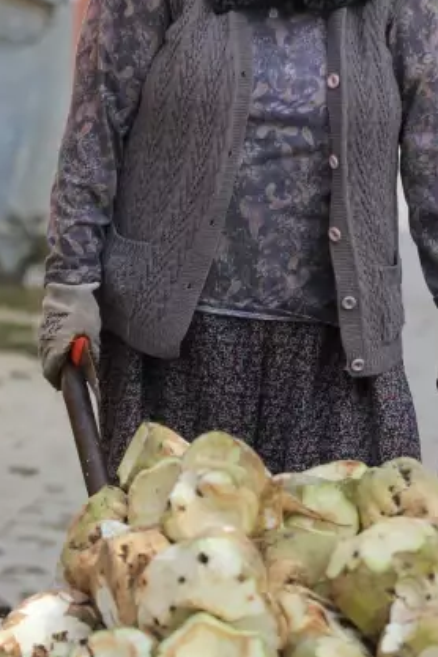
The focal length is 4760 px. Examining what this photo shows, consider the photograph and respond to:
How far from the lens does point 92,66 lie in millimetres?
7954

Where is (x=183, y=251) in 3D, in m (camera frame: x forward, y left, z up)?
(7.95, 0.06, 0.13)

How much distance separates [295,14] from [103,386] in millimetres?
916

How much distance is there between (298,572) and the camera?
6475 mm

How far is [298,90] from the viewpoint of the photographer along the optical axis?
786 cm

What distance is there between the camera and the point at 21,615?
6.33m

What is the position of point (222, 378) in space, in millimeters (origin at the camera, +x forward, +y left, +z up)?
(8185, -7, -87)

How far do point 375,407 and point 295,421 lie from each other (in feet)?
0.47

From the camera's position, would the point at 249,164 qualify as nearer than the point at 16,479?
Yes

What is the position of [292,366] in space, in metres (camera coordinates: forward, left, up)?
(8.21, -0.13, -0.07)

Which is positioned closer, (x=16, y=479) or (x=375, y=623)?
(x=375, y=623)

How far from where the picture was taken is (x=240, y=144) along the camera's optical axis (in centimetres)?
785

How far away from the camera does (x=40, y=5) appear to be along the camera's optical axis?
63.5 feet

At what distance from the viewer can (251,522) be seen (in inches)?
257

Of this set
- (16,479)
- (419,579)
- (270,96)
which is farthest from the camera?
(16,479)

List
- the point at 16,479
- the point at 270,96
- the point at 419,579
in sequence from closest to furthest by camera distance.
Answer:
the point at 419,579 → the point at 270,96 → the point at 16,479

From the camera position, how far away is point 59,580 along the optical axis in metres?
6.68

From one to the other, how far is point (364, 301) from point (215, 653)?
207 cm

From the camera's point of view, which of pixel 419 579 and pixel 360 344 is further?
pixel 360 344

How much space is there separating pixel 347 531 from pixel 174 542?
358 millimetres

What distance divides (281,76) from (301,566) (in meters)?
1.57

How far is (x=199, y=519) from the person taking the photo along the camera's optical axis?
6396mm

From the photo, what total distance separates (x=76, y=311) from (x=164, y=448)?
943mm
